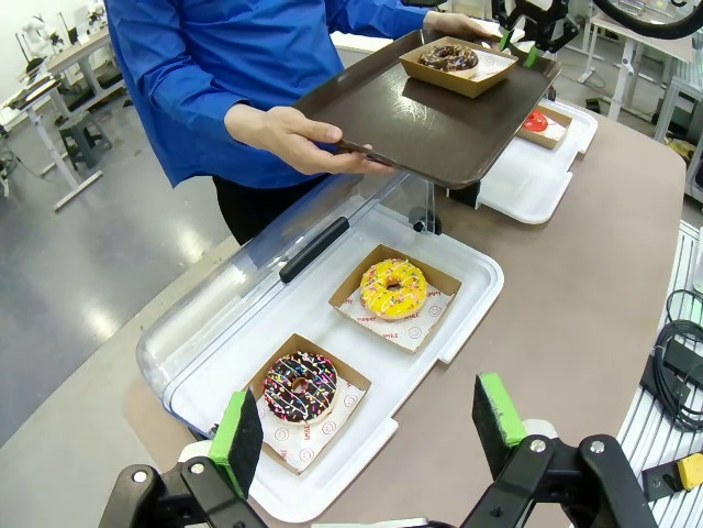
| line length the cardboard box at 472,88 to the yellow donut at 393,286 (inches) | 11.6 |
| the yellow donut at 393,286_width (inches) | 3.6 |
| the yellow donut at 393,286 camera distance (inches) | 21.9 |
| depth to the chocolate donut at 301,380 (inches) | 18.4 |
